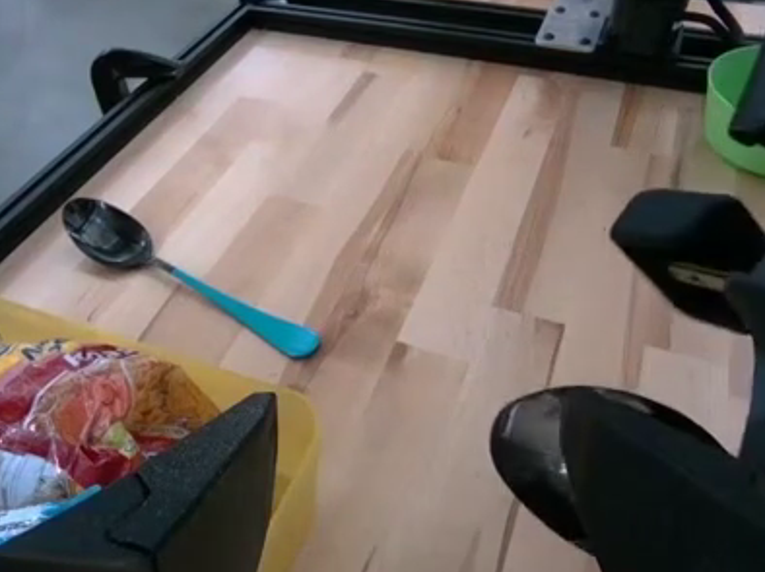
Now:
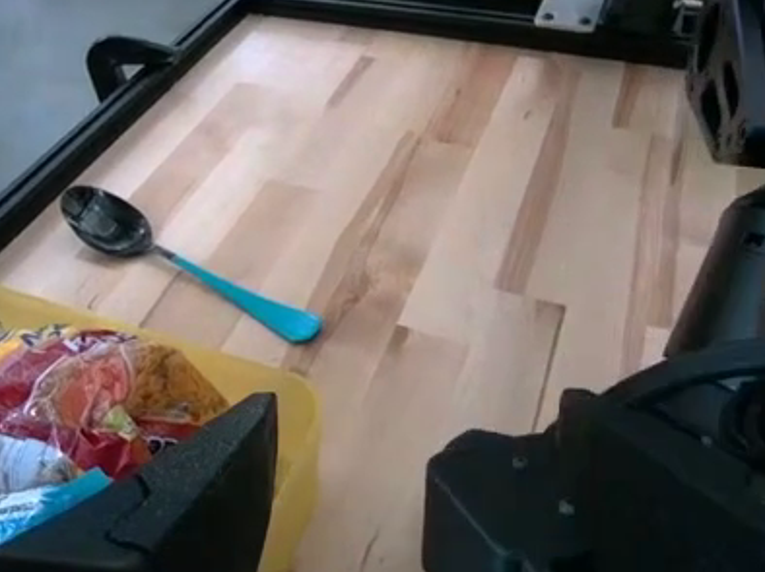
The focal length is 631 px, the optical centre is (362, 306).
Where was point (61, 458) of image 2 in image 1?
[60, 474]
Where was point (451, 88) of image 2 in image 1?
[452, 105]
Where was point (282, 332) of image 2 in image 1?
[281, 347]
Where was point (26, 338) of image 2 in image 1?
[27, 352]
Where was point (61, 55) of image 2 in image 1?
[67, 65]
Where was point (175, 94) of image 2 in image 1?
[177, 107]
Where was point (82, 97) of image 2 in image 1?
[85, 110]
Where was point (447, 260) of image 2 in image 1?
[447, 277]
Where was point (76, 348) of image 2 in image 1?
[77, 363]
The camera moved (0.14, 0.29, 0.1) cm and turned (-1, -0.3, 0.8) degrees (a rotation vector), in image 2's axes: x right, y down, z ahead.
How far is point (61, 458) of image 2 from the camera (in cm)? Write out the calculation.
Match in image 1: (60, 474)
Lens distortion: small
With the camera's turn undone = (60, 474) rotated by (1, 0.3, -0.8) degrees = (68, 466)
Disparity in y = 466 - 458 = 8 px, too small to triangulate
Depth ≈ 20.2 cm
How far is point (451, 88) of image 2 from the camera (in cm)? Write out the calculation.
Match in image 1: (452, 105)
Lens distortion: small
With the camera's turn undone = (452, 105) rotated by (1, 0.3, -0.8) degrees = (453, 91)
Disparity in y = 91 - 88 = 3 px, too small to triangulate
Depth ≈ 51.6 cm
